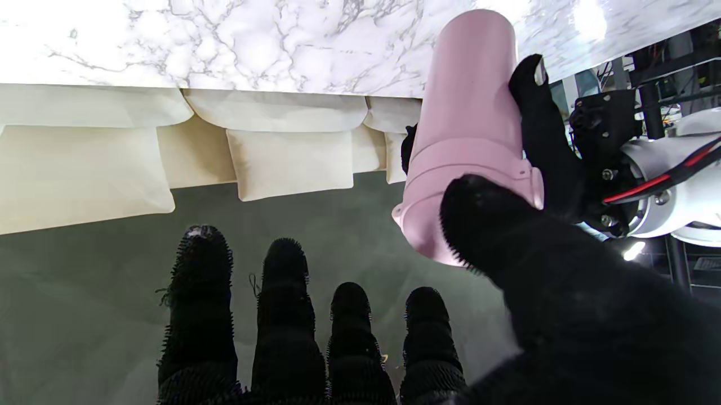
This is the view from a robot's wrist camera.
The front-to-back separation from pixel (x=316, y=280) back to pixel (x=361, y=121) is 109 mm.
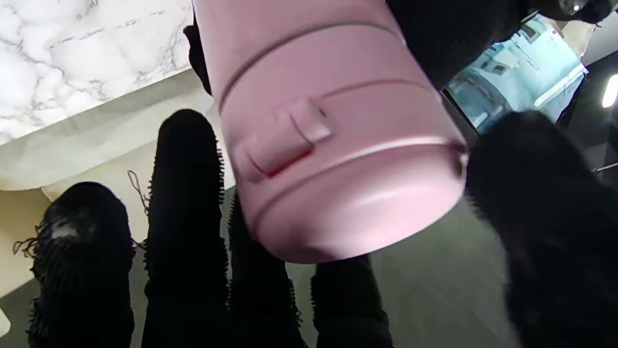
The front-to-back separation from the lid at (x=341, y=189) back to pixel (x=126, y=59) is 310 mm.
